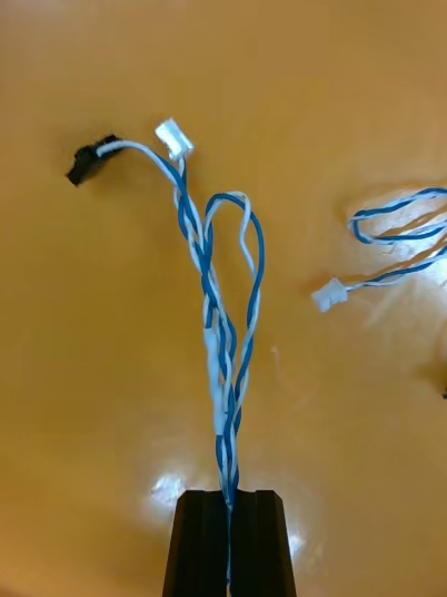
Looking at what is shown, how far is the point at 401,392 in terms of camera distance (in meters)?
0.128

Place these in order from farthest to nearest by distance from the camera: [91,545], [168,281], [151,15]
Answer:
[91,545], [168,281], [151,15]

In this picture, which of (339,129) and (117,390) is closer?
(339,129)

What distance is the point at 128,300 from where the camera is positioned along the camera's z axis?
0.114 meters

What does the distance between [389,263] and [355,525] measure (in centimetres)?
9.2

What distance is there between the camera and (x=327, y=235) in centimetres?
11.0

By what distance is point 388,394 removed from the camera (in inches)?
5.06

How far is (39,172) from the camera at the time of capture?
102mm

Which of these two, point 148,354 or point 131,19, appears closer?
point 131,19

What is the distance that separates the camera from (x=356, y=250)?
0.112m

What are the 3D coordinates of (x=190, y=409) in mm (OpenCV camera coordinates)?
(-9, 32, 127)

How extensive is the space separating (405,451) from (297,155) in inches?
3.81

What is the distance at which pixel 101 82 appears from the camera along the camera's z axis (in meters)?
0.095

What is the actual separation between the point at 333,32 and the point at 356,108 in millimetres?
17

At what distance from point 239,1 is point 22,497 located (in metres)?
0.147

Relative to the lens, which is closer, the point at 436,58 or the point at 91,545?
the point at 436,58

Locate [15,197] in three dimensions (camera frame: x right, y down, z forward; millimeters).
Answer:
(-49, -24, 103)

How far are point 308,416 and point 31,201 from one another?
0.095 m

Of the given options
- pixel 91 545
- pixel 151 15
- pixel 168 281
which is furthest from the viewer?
pixel 91 545

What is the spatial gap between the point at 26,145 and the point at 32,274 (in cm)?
3.1

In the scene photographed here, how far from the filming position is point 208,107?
0.323 ft

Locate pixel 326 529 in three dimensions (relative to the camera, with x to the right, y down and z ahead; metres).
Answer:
(0.035, 0.078, 0.147)

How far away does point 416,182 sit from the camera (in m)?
0.107
